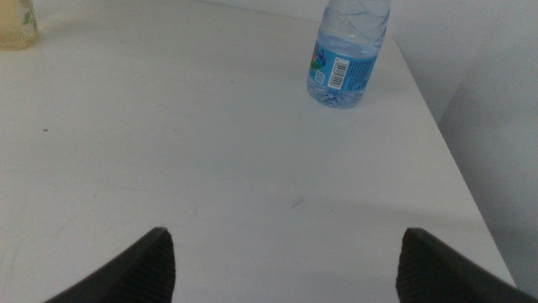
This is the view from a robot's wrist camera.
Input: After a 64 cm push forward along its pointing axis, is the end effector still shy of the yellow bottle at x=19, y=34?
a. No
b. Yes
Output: a
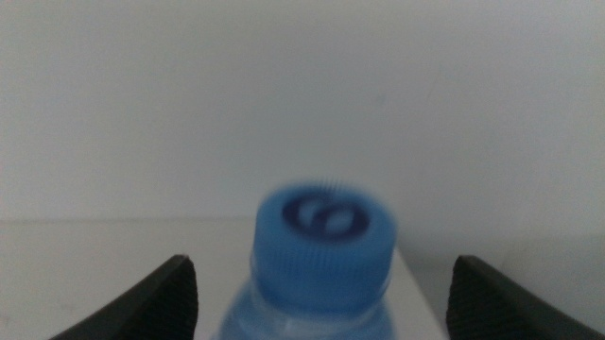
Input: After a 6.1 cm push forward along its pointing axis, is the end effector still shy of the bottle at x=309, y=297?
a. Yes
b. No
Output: a
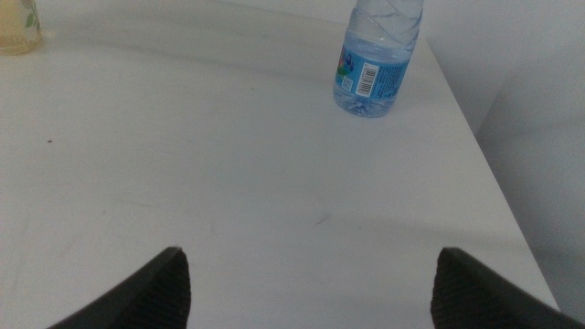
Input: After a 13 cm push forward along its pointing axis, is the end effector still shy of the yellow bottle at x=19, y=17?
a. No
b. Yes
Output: b
